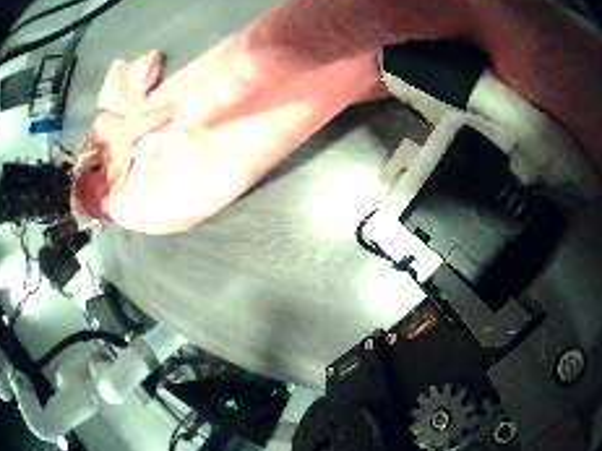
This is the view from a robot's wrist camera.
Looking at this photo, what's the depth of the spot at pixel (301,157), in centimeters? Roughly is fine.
17 centimeters.
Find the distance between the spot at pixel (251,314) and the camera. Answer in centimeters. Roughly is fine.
24 centimeters.
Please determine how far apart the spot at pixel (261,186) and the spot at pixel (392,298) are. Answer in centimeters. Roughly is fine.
17 centimeters.
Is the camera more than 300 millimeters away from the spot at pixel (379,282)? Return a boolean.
False
